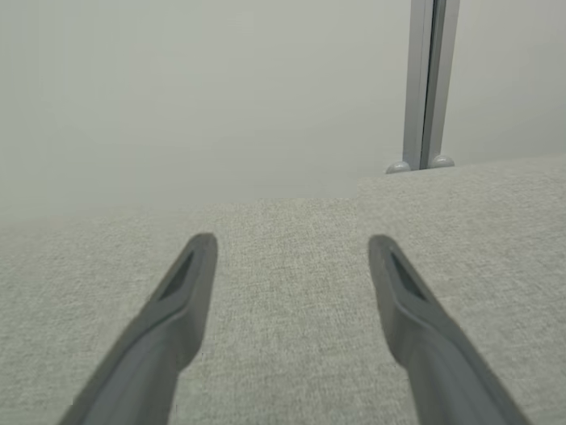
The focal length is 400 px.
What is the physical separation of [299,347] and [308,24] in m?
0.459

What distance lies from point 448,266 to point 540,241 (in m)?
0.053

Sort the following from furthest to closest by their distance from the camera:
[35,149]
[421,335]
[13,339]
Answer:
[35,149] → [13,339] → [421,335]

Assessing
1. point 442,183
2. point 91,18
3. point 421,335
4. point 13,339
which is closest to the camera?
point 421,335

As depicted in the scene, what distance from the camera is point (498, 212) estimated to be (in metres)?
0.224

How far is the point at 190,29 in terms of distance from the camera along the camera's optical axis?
50.5cm

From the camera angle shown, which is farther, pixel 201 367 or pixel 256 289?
pixel 256 289

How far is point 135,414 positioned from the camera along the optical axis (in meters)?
0.064

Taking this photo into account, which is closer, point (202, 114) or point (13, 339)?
point (13, 339)

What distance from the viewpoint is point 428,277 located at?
0.180 metres

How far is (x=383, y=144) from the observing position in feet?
1.938

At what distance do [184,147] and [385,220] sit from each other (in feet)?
1.355

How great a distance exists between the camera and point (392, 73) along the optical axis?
54.0 cm

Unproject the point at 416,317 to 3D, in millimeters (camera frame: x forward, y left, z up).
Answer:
(72, -25, -20)

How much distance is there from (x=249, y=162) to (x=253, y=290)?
1.382 ft

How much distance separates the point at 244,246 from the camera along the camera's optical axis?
22.6 centimetres

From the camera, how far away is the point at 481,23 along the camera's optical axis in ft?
1.696

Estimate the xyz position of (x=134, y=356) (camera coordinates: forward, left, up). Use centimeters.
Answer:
(7.1, 2.6, -2.5)

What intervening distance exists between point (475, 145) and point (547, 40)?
170 millimetres

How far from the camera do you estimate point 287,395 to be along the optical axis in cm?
13.6

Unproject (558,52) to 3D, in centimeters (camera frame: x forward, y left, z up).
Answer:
(53.9, -39.5, 23.1)

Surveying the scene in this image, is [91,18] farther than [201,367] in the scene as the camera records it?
Yes

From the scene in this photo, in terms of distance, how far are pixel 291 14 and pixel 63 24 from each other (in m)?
0.283
